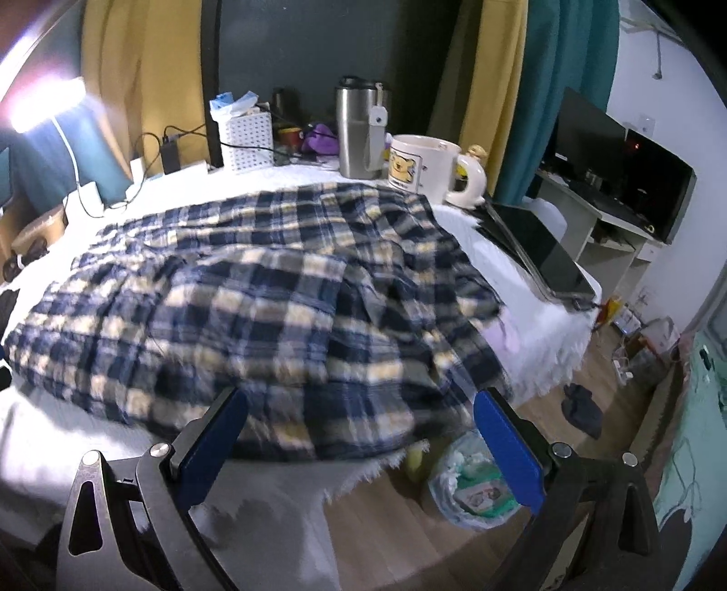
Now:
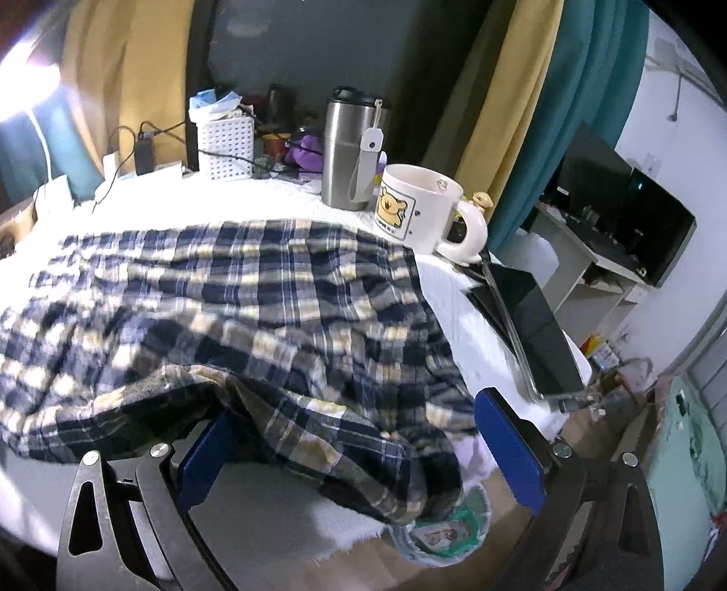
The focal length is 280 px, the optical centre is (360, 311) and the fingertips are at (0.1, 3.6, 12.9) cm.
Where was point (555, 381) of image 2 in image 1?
[566, 283]
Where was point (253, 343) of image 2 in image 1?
[303, 263]
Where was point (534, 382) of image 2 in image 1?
[546, 284]
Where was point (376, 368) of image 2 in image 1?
[413, 275]
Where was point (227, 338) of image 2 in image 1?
[279, 263]
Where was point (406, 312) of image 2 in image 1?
[426, 234]
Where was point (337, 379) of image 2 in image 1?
[380, 285]
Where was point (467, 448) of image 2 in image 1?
[496, 330]
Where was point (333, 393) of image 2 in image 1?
[380, 295]
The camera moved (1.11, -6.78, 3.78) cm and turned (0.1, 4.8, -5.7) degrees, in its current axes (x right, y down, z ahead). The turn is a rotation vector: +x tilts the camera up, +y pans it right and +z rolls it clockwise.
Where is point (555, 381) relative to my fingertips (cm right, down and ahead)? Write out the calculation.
Same point in image 1: (566, 283)
Lens distortion: too large to triangulate
Depth by eye: about 19.7 cm
Right of the camera: about 17.1 cm
Down from the camera: about 6.1 cm
From the fingertips = (right, down, depth) - fingertips = (17.1, 6.1, 19.7) - (0.1, 3.6, 12.9) = (17.0, 2.5, 6.8) cm
Between the fingers? no
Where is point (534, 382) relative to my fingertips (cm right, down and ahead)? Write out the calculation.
Same point in image 1: (546, 284)
Lens distortion: too large to triangulate
Depth by eye: about 19.4 cm
Right of the camera: about 14.4 cm
Down from the camera: about 5.8 cm
From the fingertips = (right, down, depth) - fingertips = (14.4, 5.8, 19.4) - (0.1, 3.6, 12.9) = (14.3, 2.2, 6.5) cm
Between the fingers? no
